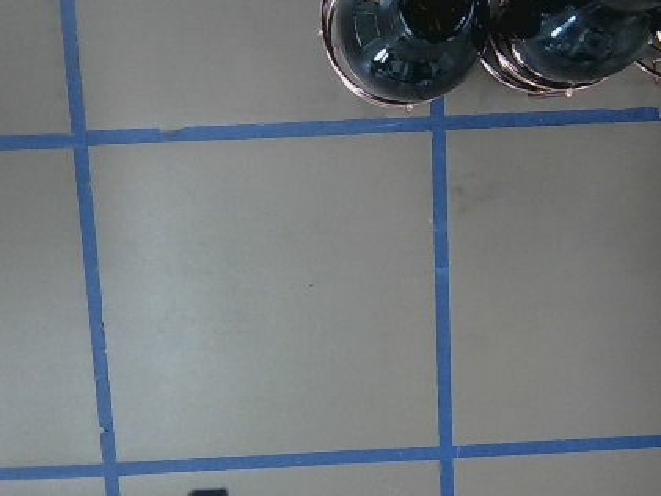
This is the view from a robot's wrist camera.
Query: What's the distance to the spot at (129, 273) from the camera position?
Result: 52.2 cm
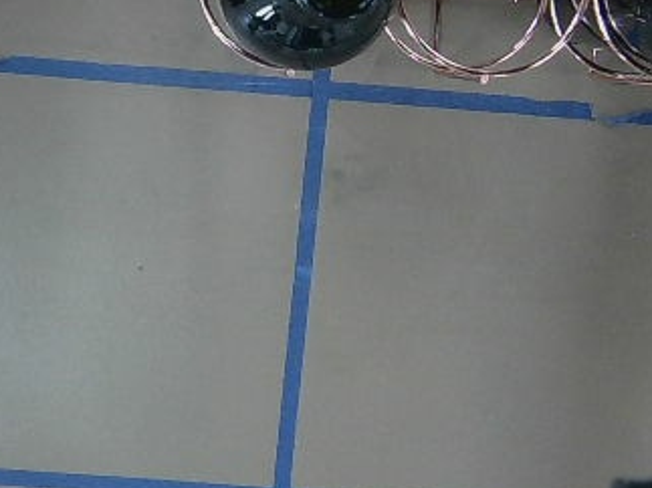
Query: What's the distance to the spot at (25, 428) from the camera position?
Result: 53.9 cm
